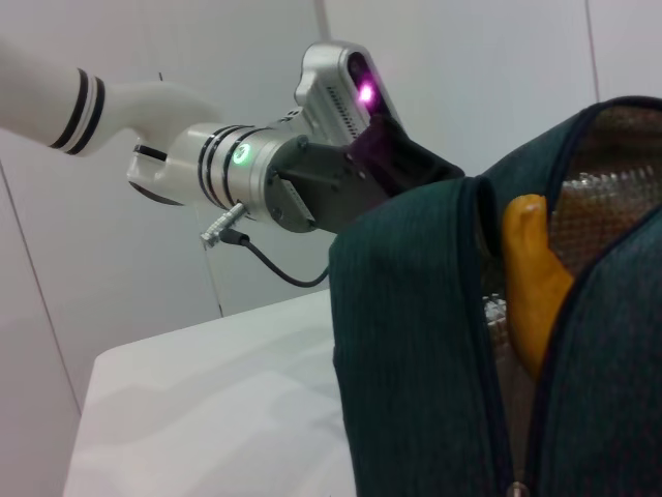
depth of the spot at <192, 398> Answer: 0.543m
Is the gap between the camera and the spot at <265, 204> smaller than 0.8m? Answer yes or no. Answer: yes
